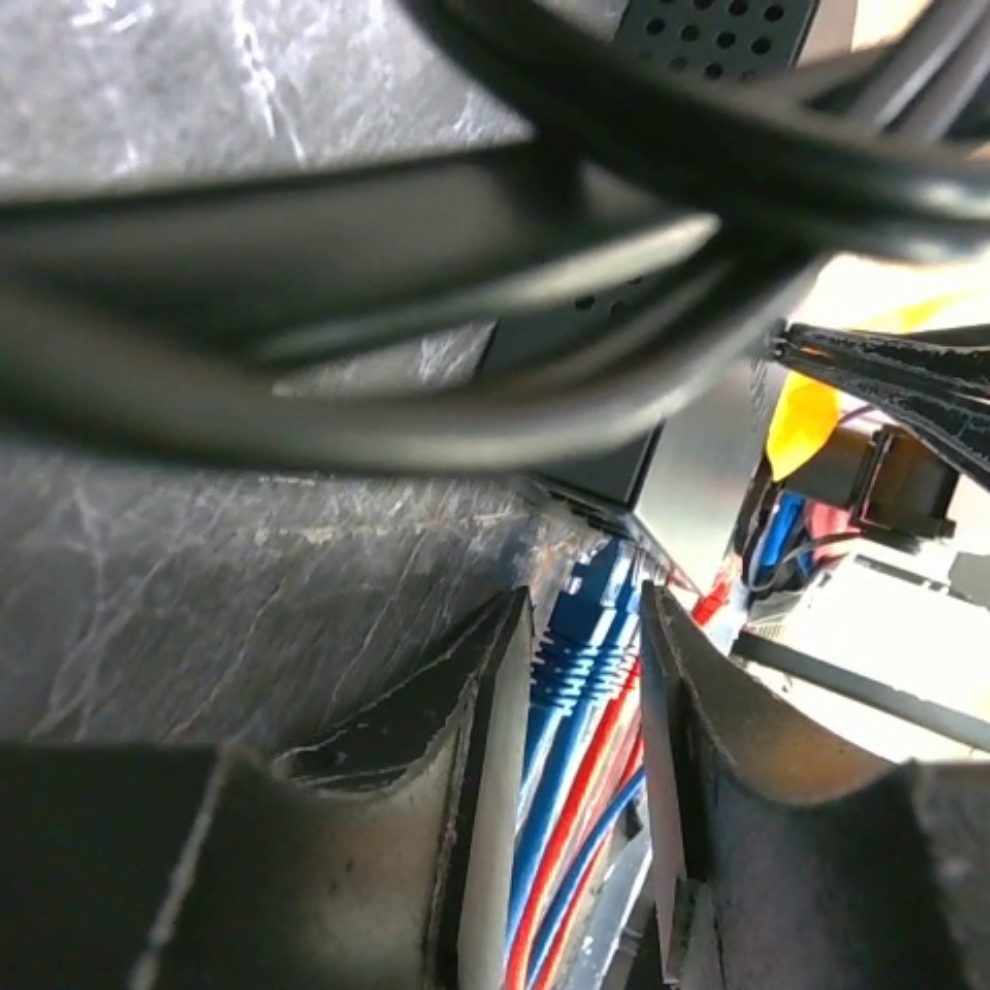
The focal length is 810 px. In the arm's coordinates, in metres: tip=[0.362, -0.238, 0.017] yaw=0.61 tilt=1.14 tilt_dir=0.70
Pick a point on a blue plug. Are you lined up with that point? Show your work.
Blue plug: pixel (572, 654)
Going straight down, the gripper lands at: (521, 578)
Error right in the image ≈ 0.005 m
Error up in the image ≈ -0.029 m
Image right, in the arm's axes = (cos(yaw), sin(yaw)) = (cos(0.61), sin(0.61)) = (0.820, 0.573)
Image up, in the arm's axes = (-sin(yaw), cos(yaw)) = (-0.573, 0.820)
Move = error right × image right + error up × image up = 0.005 × (0.820, 0.573) + (-0.029) × (-0.573, 0.820) = (0.021, -0.021) m
Target = tip + move = (0.362, -0.238) + (0.021, -0.021) = (0.383, -0.259) m
Length of the move = √(0.021² + (-0.021)²) = 0.030 m
Lined up (within 0.02 m)? 0.030 ≥ 0.02, so no
